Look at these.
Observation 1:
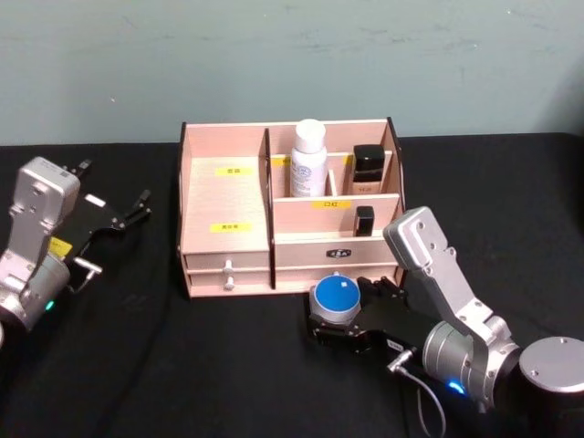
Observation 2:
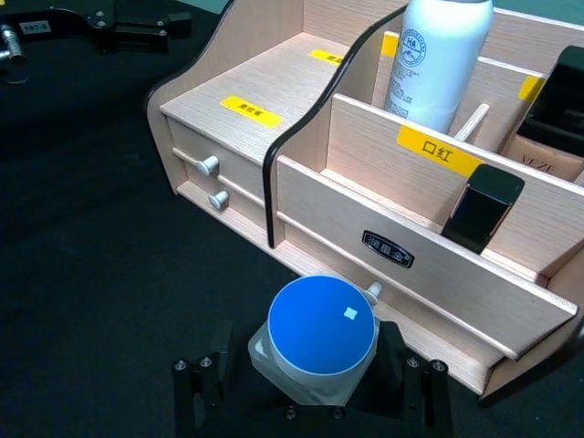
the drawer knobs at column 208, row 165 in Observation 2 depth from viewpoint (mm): 250
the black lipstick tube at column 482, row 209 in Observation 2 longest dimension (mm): 37
